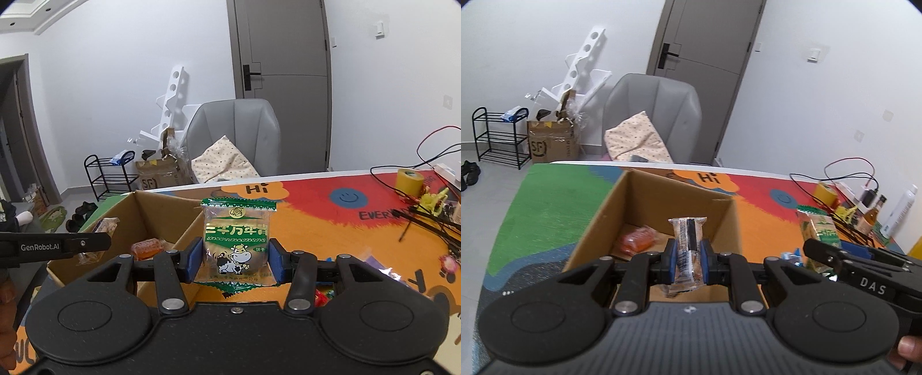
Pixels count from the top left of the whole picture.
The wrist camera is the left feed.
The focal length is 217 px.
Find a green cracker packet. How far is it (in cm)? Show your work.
Location: (237, 245)
Opposite edges: (202, 239), (268, 243)
Apparent size = √((268 − 202)² + (243 − 239)²) = 66 px
True size ≈ 4.3 cm
Depth = focal length × true size / apparent size = 217 × 4.3 / 66 = 14.1 cm
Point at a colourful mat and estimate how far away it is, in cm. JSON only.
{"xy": [316, 219], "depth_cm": 40.3}
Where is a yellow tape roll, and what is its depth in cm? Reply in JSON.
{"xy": [408, 179], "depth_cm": 40.7}
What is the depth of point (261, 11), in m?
1.408
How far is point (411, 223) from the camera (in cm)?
33.8
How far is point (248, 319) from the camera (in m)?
0.052
